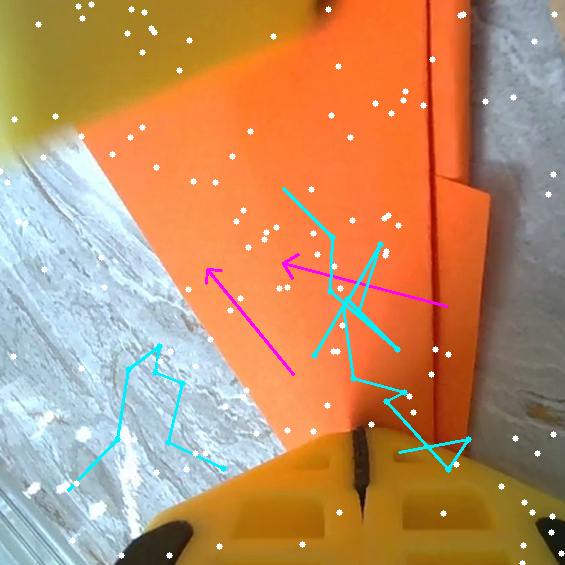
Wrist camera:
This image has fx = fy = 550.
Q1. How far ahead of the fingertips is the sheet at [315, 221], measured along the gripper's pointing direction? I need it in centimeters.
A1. 0.5

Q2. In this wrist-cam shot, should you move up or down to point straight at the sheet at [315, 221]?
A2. up

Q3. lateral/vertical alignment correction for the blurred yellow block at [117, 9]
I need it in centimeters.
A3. 2.2 to the left, then 7.1 up

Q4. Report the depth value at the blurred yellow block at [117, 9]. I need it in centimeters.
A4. 4.8

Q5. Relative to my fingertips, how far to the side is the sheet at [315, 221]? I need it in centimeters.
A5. 0.7 to the left

